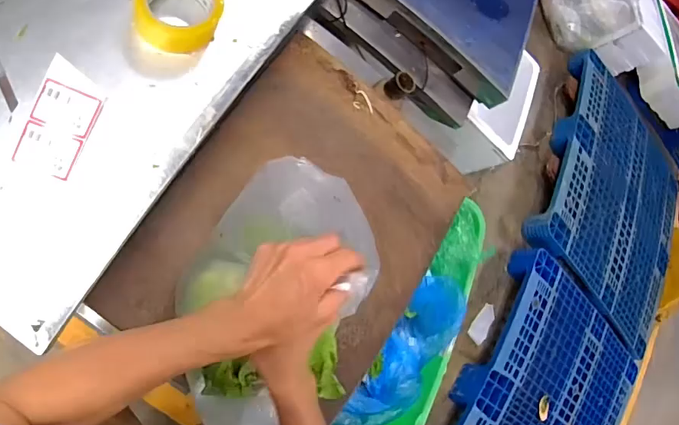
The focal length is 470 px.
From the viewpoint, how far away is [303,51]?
82.9cm

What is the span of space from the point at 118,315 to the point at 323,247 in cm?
39.4

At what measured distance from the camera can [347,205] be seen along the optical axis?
1.962 feet

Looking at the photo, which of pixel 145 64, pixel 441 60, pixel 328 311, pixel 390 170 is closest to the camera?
pixel 328 311

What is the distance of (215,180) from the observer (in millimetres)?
696

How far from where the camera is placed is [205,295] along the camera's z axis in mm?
497

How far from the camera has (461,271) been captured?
121.2 cm

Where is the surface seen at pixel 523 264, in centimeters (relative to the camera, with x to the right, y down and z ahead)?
(71.3, 17.9, 169.7)

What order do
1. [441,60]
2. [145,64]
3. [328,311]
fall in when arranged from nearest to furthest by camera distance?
1. [328,311]
2. [145,64]
3. [441,60]

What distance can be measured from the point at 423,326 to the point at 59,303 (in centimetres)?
97.7

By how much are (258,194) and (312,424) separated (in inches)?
10.25

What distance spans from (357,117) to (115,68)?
1.528ft

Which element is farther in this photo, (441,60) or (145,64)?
(441,60)

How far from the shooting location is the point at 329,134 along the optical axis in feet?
2.696

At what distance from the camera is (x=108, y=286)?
0.616 meters

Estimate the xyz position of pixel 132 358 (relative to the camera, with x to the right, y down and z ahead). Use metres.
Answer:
(-0.151, 0.110, 0.317)

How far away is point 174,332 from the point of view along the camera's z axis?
0.336 m

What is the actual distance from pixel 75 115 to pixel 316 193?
28.6 cm

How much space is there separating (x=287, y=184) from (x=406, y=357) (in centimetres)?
75.9

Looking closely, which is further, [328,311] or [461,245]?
[461,245]

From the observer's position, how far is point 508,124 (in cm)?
148.5

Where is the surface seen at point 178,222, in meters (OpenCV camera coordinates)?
(-0.233, 0.014, 0.662)

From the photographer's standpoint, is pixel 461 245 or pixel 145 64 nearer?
pixel 145 64
